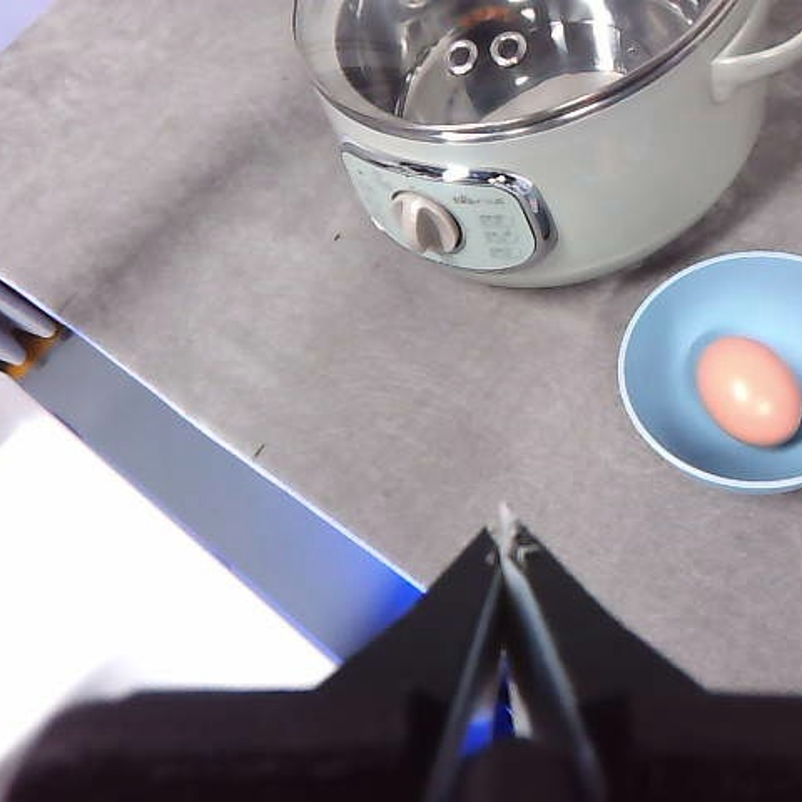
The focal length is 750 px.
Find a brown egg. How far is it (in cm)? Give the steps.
Location: (751, 388)
Endpoints: (705, 348), (793, 435)
Apparent span = √((793 - 705)² + (435 - 348)²) = 124 px
True span ≈ 5.9 cm
Distance from the camera = focal length × true span / apparent span = 750 × 5.9 / 124 = 35.7 cm
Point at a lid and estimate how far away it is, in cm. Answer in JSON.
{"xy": [510, 60], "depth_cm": 49.8}
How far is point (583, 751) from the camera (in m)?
0.073
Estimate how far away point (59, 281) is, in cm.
55.8
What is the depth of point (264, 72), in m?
0.612
